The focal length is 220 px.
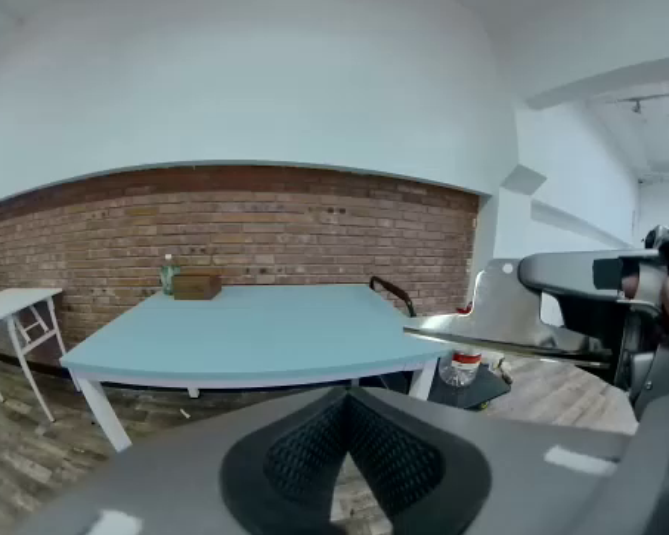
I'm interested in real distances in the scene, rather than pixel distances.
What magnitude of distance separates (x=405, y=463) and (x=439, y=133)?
1.54 metres

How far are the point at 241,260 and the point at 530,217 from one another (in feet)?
7.27

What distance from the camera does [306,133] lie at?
1025mm

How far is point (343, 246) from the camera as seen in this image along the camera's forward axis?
1310mm

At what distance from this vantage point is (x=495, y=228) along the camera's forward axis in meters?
1.33

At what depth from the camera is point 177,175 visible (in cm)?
103.7

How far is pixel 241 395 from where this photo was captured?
1.33 m

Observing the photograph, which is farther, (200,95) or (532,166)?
(532,166)

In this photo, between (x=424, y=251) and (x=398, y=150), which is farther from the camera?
(x=424, y=251)

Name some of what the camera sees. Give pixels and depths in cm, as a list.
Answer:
- green bottle (167, 272): 94.9 cm
- brown box (195, 285): 92.9 cm
- brick wall (242, 232): 117.6 cm

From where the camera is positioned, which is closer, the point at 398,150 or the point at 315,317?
the point at 315,317

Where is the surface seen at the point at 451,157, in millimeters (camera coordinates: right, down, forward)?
(716, -692, 1206)

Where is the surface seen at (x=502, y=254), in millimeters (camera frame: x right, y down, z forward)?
(1220, -101, 1375)

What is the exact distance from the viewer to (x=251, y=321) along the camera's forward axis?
781mm

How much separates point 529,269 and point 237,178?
1285mm

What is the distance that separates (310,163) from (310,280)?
64.4cm

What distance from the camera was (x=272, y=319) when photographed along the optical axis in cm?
80.9

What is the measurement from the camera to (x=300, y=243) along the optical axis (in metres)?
1.25
